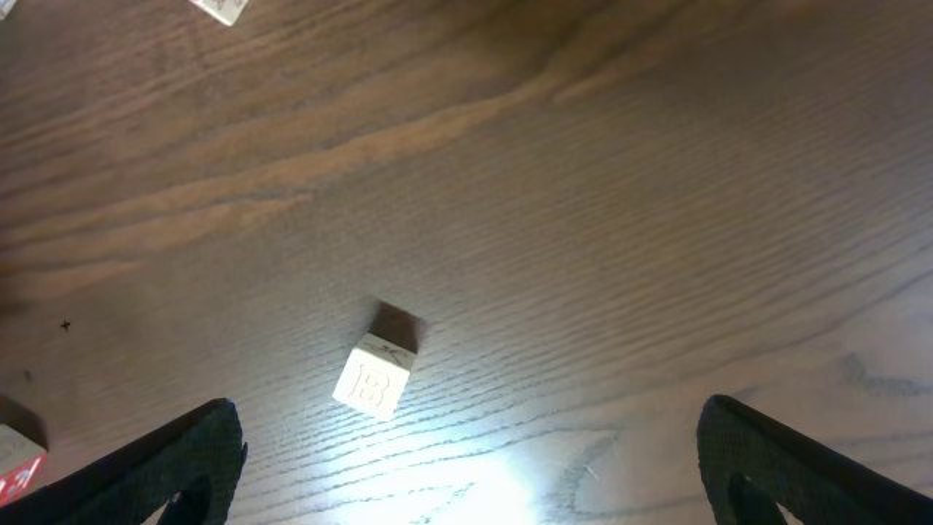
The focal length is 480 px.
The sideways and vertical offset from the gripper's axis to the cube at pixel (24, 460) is 0.245m left and 0.139m down.
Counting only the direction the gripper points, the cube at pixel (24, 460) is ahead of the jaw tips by 0.119m.
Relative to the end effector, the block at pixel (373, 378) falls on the left.
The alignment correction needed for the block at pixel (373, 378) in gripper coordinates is 0.044m left and 0.077m down.
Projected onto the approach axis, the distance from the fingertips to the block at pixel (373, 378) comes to 0.114m.
